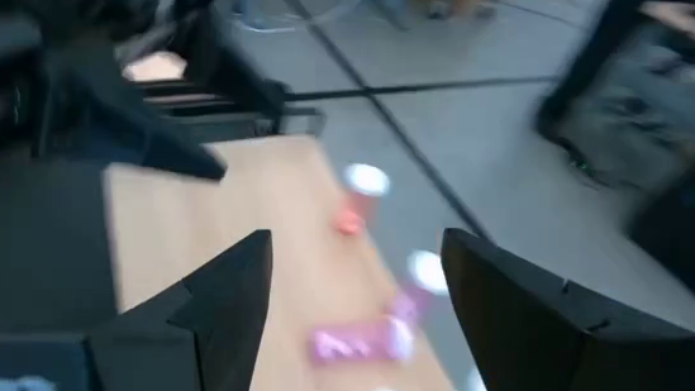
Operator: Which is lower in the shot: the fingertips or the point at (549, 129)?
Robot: The fingertips
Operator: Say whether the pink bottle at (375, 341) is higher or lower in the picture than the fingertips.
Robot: Lower
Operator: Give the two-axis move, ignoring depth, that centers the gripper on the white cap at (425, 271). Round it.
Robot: 2 inches right; 4 inches down
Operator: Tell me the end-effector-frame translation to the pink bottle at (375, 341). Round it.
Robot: 1 inch right; 6 inches down; 5 inches forward
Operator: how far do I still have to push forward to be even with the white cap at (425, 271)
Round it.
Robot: About 5 inches
